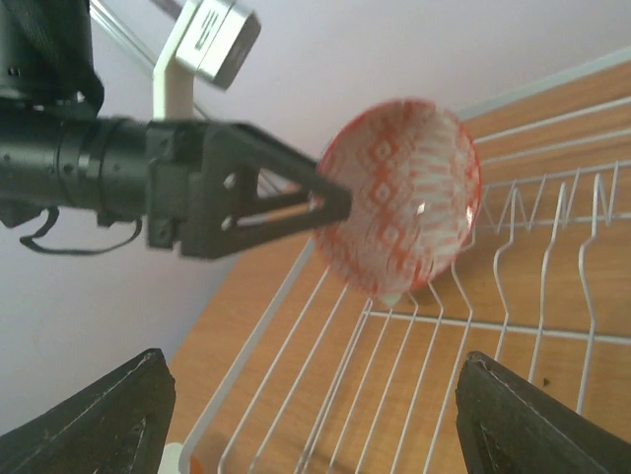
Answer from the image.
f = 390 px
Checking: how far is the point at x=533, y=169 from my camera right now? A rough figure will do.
17 inches.

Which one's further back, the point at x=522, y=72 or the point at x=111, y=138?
The point at x=522, y=72.

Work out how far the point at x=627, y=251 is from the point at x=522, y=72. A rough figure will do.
12 inches.

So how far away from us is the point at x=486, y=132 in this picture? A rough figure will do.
21 inches.

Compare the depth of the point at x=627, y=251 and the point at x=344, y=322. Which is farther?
The point at x=344, y=322.

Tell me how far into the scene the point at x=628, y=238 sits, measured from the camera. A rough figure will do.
12 inches.

